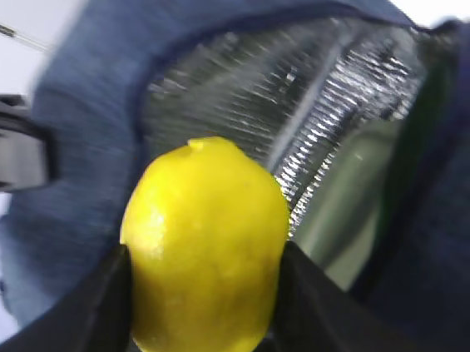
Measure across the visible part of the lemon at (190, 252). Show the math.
Actual size ≈ 4.3 cm
Endpoints: (120, 240), (277, 269)
Size in the image = √((277 - 120)² + (269 - 240)²) = 160 px
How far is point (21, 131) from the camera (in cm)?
15.6
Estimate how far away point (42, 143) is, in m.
0.16
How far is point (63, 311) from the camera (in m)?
0.08
